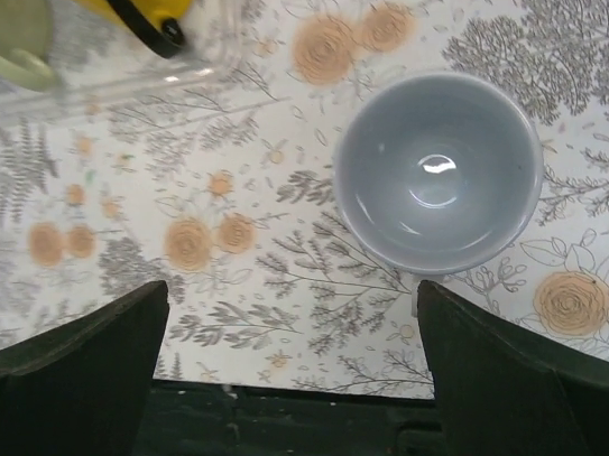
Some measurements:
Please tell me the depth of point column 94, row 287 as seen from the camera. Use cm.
36.7 centimetres.
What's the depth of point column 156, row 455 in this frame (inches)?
14.2 inches.
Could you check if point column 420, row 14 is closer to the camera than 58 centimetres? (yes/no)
Yes.
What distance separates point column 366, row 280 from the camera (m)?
0.296 metres.
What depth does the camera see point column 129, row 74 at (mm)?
343 millimetres.
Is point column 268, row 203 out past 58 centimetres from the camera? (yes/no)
No.
